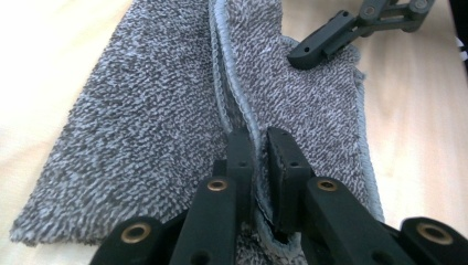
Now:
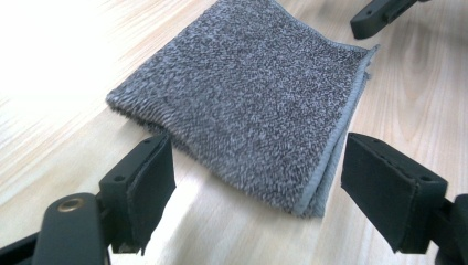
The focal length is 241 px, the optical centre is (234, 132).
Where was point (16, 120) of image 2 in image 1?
out of view
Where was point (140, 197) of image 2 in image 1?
on the gripper
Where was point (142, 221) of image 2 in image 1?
on the gripper
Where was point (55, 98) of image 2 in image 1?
out of view
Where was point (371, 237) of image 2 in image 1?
out of view
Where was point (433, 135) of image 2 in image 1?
[417, 162]
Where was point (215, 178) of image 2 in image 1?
out of view
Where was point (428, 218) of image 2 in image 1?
on the gripper
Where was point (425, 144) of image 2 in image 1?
[410, 176]
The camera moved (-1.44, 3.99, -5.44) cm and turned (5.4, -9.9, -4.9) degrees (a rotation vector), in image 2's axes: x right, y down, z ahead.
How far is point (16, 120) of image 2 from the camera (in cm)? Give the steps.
Same point in image 1: out of view, so can't triangulate
Depth by eye: about 15.2 cm
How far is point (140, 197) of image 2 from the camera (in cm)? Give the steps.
Same point in image 1: it moves with the camera, so can't triangulate
Depth by eye: about 7.0 cm
